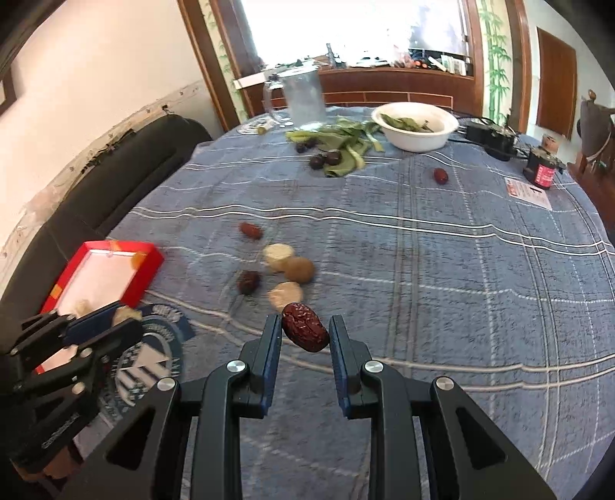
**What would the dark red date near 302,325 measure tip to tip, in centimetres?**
2.8 centimetres or so.

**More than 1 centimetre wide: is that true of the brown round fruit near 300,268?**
yes

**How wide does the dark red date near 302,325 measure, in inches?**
About 0.7 inches across.

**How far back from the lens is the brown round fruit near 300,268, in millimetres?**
I'd estimate 205 millimetres.

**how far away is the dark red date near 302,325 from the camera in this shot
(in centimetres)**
Maybe 11.0 centimetres.

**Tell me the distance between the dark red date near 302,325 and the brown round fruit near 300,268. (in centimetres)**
Straight line: 9.8 centimetres.

